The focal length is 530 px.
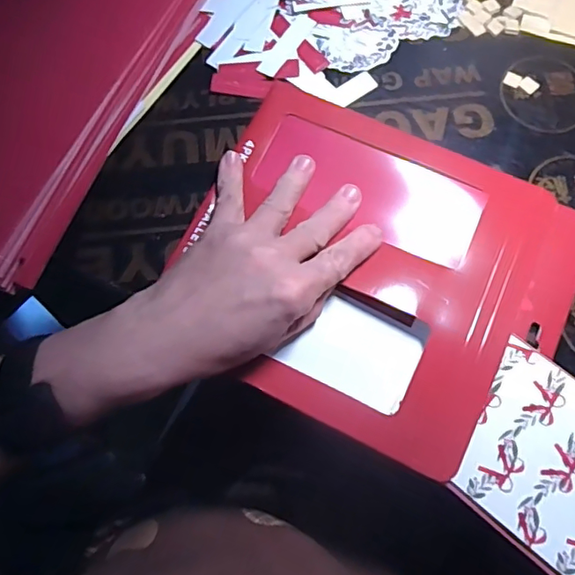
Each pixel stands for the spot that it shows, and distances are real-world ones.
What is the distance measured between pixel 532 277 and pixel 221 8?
0.983 feet

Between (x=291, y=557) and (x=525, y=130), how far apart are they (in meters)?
0.328

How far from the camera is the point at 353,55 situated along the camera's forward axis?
1.260 ft

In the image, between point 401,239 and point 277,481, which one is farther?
point 277,481

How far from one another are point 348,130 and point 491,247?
0.407 feet

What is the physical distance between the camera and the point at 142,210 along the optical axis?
0.355 meters

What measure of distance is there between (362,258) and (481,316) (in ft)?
0.256

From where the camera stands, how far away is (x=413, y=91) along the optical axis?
37.8cm

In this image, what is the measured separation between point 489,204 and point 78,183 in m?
0.269

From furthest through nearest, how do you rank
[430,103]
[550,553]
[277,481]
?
1. [277,481]
2. [430,103]
3. [550,553]

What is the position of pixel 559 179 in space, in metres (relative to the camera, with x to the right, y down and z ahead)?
(0.184, -0.073, 0.357)

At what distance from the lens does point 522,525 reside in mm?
285

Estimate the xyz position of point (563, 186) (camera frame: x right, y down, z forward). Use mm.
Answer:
(185, -68, 355)

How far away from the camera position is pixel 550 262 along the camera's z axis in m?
0.331

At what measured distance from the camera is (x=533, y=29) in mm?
388

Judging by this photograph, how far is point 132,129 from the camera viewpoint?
370mm

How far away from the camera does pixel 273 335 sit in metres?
0.287

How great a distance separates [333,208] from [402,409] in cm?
12.8

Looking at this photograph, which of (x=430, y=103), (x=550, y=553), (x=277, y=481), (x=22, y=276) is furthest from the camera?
(x=277, y=481)

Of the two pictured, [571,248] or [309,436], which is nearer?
[571,248]

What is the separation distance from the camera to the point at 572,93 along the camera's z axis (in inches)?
14.66

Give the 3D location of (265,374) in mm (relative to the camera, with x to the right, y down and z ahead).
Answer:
(-13, 51, 316)

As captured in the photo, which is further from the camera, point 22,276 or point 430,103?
point 430,103
